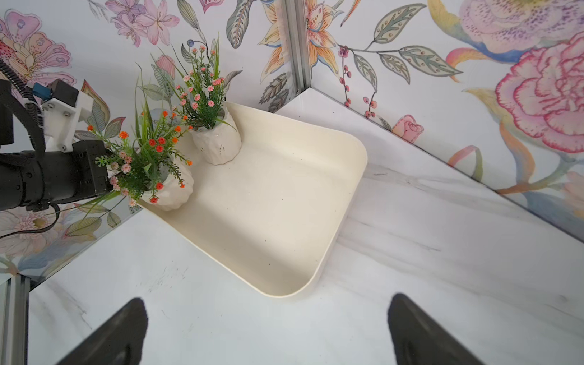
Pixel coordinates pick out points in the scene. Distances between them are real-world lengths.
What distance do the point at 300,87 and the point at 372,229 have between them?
37.6 cm

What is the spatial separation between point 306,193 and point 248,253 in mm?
139

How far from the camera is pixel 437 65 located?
362 mm

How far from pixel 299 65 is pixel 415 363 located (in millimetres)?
562

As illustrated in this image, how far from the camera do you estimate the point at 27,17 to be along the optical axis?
0.259 metres

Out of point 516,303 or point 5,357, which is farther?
point 5,357

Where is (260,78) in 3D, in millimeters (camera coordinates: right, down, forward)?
(-74, -217, 529)

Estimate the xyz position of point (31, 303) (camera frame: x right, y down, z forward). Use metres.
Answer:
(-0.471, 0.204, 0.383)

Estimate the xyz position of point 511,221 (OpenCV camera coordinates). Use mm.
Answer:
(293, 49, 365)

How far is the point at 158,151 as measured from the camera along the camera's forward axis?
31.4 cm

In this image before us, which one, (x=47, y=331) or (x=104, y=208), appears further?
(x=104, y=208)

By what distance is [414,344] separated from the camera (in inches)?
3.31

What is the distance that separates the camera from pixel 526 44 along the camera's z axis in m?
0.282

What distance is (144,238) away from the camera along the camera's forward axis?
42.6cm

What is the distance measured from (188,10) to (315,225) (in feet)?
1.253

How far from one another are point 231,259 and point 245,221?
0.065 metres

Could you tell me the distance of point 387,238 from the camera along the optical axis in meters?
0.373

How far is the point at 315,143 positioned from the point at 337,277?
0.203 metres

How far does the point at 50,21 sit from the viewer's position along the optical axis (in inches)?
10.74

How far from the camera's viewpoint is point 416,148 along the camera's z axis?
452 mm
